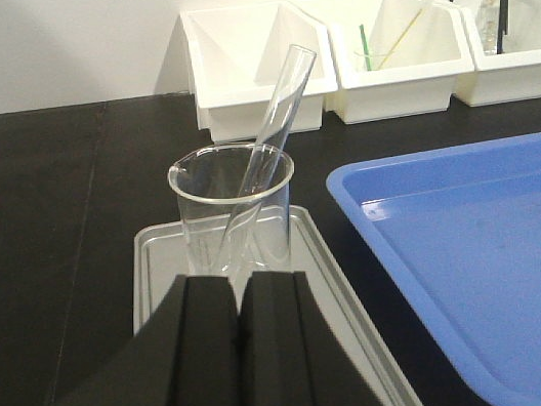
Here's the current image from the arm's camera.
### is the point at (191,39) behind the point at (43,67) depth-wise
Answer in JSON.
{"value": false}

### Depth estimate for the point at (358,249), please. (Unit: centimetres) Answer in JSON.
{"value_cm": 39.5}

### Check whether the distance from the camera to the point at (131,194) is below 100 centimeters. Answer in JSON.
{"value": true}

